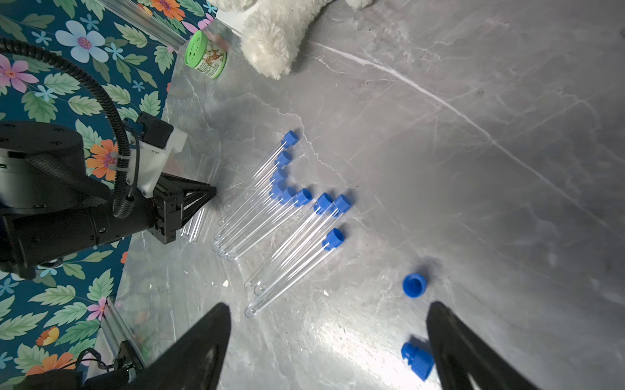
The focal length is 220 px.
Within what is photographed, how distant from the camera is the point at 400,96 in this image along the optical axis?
0.689 feet

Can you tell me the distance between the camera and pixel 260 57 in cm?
25.3

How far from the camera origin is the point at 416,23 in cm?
21.5

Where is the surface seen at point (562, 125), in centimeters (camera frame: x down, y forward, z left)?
(-3.8, 14.0, -15.4)

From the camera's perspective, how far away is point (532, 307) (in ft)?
0.433

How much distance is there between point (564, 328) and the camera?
0.123 meters

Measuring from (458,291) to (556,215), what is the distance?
73 millimetres

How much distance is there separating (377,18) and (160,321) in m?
0.574

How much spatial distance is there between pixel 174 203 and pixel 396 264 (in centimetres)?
28.5

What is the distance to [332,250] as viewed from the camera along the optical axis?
0.720ft

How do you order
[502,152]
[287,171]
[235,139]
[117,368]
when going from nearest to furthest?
[502,152] < [287,171] < [235,139] < [117,368]

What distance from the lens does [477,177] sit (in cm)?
16.2

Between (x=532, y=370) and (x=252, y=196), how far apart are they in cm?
30.5

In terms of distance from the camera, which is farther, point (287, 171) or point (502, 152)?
point (287, 171)

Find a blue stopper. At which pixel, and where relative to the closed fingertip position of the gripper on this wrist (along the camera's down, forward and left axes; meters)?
(333, 238), offset (-0.008, 0.112, -0.010)

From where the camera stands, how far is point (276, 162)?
287 millimetres

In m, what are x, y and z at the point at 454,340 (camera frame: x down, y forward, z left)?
(0.048, 0.075, -0.045)

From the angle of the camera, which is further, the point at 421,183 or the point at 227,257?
the point at 227,257
